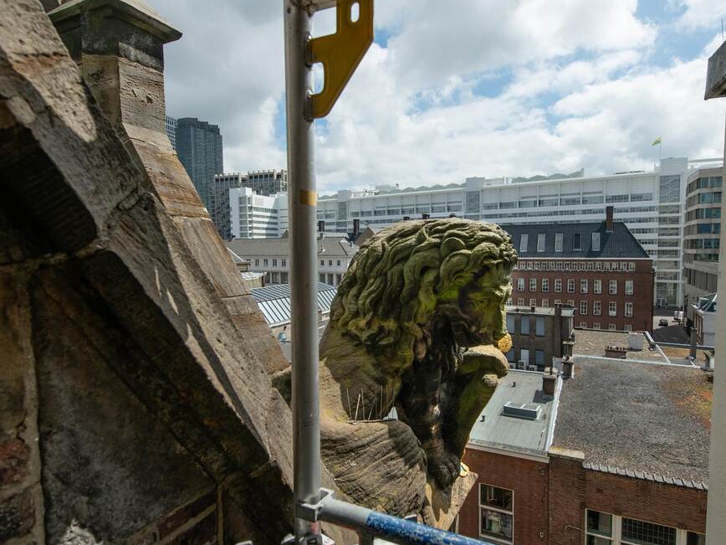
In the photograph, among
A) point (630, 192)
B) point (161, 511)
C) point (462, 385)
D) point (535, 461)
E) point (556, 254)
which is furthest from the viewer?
point (630, 192)

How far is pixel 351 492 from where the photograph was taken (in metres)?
2.31

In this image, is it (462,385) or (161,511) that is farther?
(462,385)

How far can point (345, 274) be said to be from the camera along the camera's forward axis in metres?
3.48

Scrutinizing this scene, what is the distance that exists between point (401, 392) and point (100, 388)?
8.13 ft

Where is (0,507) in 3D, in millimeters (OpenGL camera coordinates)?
(-722, -474, -1006)

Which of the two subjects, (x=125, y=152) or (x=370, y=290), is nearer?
(x=125, y=152)

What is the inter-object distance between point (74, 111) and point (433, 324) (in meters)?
2.63

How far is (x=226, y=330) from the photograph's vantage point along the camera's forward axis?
1454 millimetres

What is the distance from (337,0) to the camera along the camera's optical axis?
1388mm

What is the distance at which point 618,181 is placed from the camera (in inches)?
2365

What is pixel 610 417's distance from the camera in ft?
37.8

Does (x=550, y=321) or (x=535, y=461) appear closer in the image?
(x=535, y=461)

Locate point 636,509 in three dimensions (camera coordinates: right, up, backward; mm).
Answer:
(5740, -4950, -9270)

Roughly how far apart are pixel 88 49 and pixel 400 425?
7.83 feet

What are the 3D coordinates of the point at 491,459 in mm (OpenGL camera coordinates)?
(3129, -4499, -11003)

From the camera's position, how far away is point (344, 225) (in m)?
78.4

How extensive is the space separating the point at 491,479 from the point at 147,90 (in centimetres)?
1140

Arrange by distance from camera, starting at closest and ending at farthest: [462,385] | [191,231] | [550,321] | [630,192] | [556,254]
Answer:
[191,231]
[462,385]
[550,321]
[556,254]
[630,192]

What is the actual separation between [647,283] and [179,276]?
3507 cm

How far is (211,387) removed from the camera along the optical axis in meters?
1.28

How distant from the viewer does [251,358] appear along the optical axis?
1.62 m

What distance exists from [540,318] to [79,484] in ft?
84.5
